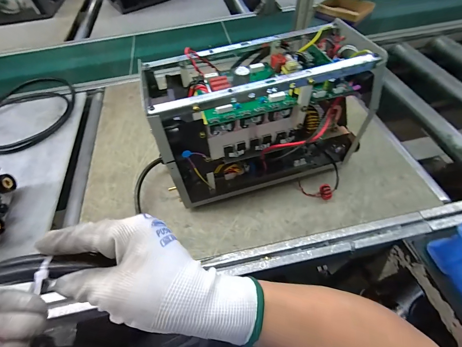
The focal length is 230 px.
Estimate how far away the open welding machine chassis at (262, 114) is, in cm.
41.9
